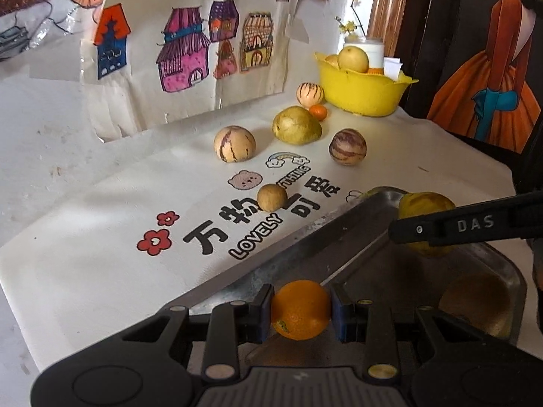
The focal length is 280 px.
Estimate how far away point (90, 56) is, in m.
0.179
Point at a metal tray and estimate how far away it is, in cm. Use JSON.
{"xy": [358, 235], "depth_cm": 25.6}
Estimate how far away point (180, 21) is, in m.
0.242
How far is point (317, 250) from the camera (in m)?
0.231
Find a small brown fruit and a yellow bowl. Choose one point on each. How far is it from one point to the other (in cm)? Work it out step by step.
Small brown fruit: pixel (272, 198), depth ≈ 25.5 cm
Yellow bowl: pixel (360, 92), depth ≈ 46.3 cm
Gap in the image plane ≈ 25.8 cm
Depth gap = 46.3 − 25.5 = 20.8 cm
Distance = √(gap in the image plane² + depth gap²) = √(25.8² + 20.8²) = 33.1 cm
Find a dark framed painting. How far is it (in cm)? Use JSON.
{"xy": [492, 55], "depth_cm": 65.5}
